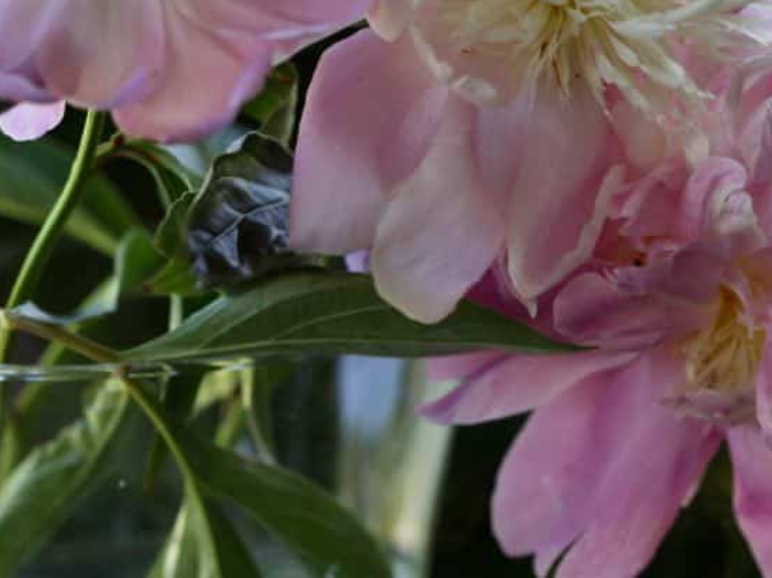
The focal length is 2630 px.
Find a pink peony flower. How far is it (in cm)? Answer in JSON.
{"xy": [533, 2], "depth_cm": 55.5}
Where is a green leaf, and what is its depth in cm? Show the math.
Pixel: (330, 322)
Edge pixels: (133, 348), (573, 348)
Size in pixels = 573 - 133 = 440 px
Real size ≈ 9.6 cm
Depth = focal length · real size / size in pixels = 2630 · 9.6 / 440 = 57.4 cm
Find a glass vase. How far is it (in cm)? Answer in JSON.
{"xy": [103, 447], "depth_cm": 62.1}
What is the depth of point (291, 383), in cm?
65.8
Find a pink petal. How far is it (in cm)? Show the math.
Pixel: (358, 140)
Edge pixels: (317, 250), (396, 44)
Size in pixels = √((396 - 317)² + (250 - 44)²) = 221 px
Real size ≈ 4.7 cm
Depth = focal length · real size / size in pixels = 2630 · 4.7 / 221 = 55.9 cm
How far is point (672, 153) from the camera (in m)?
0.56
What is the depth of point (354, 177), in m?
0.55
